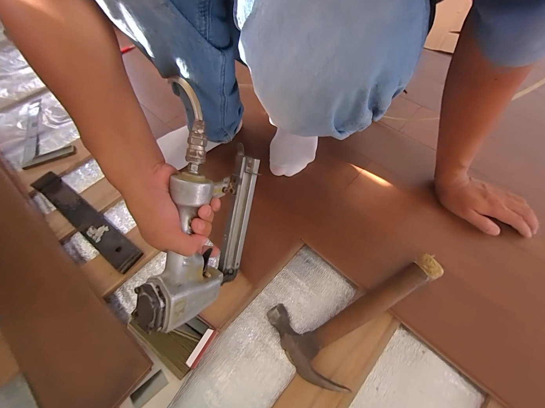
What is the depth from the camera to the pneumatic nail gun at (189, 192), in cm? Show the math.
Edges: (202, 120), (138, 324)
True size across the view: about 31.1 cm
Size in the image = sqrt((202 - 138)^2 + (324 - 120)^2) = 214 px
Focal length: about 240 px
Distance = focal length * true size / size in the image = 240 * 31.1 / 214 = 34.9 cm
